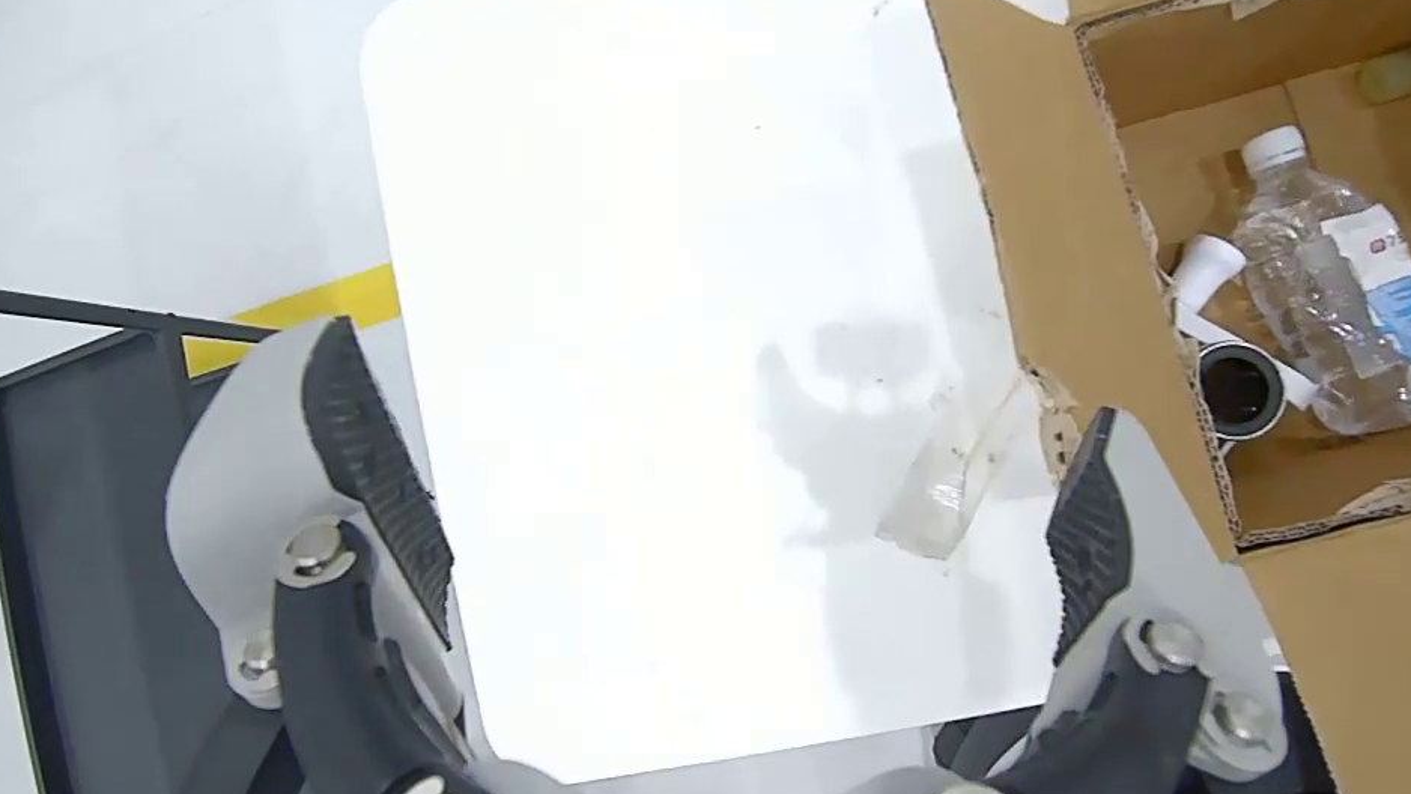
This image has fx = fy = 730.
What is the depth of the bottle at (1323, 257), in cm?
39.9
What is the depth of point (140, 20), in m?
1.387
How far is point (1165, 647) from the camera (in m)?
0.077
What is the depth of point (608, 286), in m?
0.505
